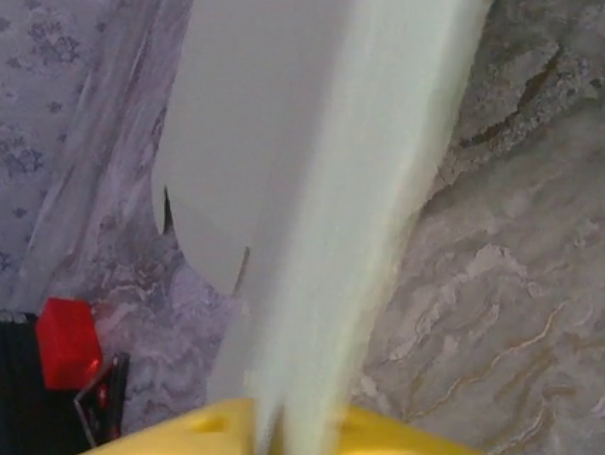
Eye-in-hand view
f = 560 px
lens-to-spot at [573, 167] distance (inches): 6
real distance the spot at [206, 291] to the spot at [452, 355] (inches): 6
the spot at [452, 355] depth (inches): 7
